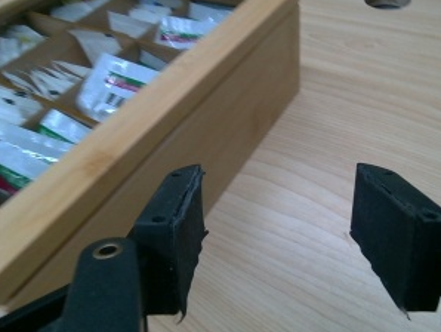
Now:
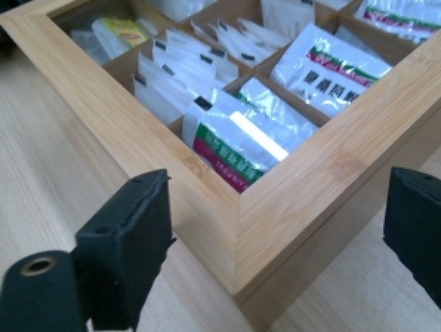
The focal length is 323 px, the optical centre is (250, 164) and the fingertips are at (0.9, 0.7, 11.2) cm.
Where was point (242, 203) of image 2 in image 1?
out of view
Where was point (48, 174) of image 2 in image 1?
out of view
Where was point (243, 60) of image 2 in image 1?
[49, 95]
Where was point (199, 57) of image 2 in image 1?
[3, 100]
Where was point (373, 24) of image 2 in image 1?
[168, 44]
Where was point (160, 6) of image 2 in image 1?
out of view
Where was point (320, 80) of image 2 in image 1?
[117, 99]
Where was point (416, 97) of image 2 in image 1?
[170, 94]
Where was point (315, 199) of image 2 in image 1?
[66, 196]
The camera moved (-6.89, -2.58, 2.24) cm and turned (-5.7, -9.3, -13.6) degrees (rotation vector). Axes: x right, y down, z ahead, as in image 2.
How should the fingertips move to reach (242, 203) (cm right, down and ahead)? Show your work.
Same point in image 1: out of view, so can't triangulate
Depth ≈ 10.6 cm
Right of the camera = (x - centre x) · depth / focal length = (242 - 250) · 10.6 / 323 = -0.3 cm
Down from the camera = (y - centre y) · depth / focal length = (203 - 164) · 10.6 / 323 = 1.3 cm
Offset = (right, down, depth) - fingertips = (-0.3, 1.3, 10.6) - (0.9, 0.7, 11.2) = (-1.2, 0.6, -0.6) cm
Is that point where the fingertips would close? yes
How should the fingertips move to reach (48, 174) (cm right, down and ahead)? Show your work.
Same point in image 1: out of view, so can't triangulate
Depth ≈ 23.6 cm
Right of the camera ≈ -15.0 cm
Down from the camera ≈ 0.7 cm
Offset = (right, down, depth) - fingertips = (-15.0, 0.7, 23.6) - (0.9, 0.7, 11.2) = (-15.9, 0.0, 12.4) cm
Is that point where the fingertips would close? no
